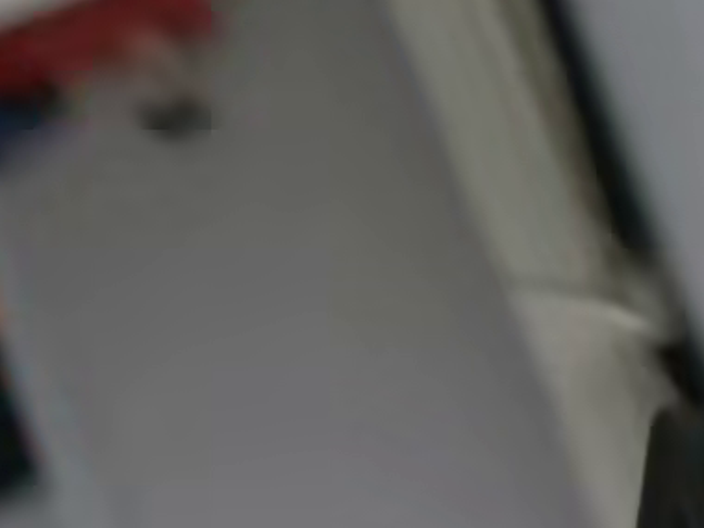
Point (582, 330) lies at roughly 3.8 feet from the camera.
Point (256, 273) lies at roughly 4.3 feet from the camera.
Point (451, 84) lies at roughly 3.9 feet from the camera.
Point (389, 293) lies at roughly 4.2 feet from the camera.
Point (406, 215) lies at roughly 4.2 feet from the camera.
